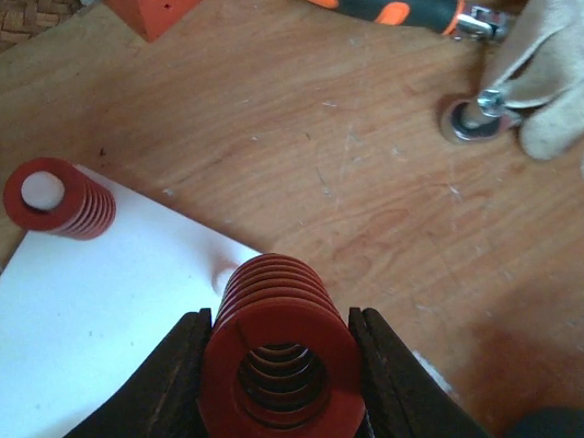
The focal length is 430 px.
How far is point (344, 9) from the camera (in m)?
0.261
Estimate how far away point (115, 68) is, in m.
0.250
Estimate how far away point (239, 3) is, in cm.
26.9
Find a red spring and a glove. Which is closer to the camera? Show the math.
Red spring: at (82, 210), depth ~ 17.5 cm
Glove: at (568, 32), depth ~ 24.1 cm
Compare the depths: 17.5 < 24.1
Answer: red spring
